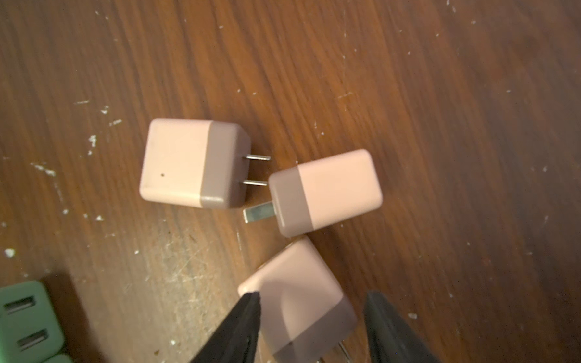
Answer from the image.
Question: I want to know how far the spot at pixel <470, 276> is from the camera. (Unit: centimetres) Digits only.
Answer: 12.3

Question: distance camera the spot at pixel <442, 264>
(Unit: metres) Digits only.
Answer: 0.124

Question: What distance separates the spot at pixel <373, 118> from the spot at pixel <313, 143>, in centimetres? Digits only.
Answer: 4.0

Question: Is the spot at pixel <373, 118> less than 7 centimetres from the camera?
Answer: No

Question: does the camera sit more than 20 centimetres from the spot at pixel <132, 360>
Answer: No

